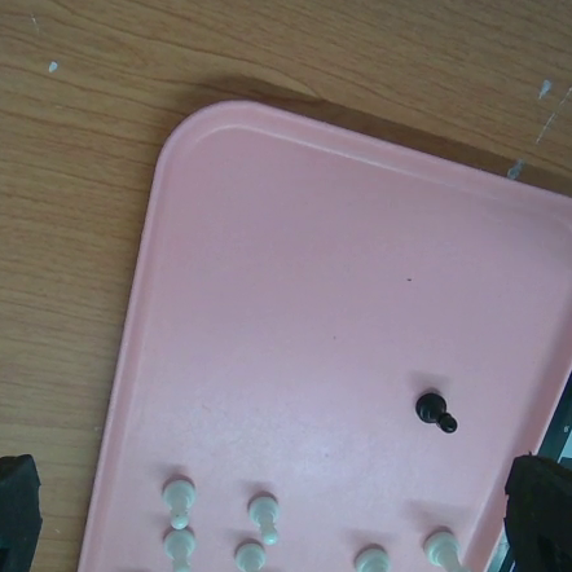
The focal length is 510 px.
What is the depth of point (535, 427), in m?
0.268
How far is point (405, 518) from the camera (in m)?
0.279
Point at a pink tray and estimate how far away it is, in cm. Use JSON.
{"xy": [333, 273], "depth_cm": 23.4}
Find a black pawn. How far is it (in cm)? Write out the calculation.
Pixel: (431, 407)
Edges: (424, 395), (444, 431)
Apparent span = sqrt((444 - 424)^2 + (431 - 395)^2) = 41 px
True span ≈ 2.1 cm
Depth = focal length * true span / apparent span = 510 * 2.1 / 41 = 26.1 cm
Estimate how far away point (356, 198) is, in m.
0.226
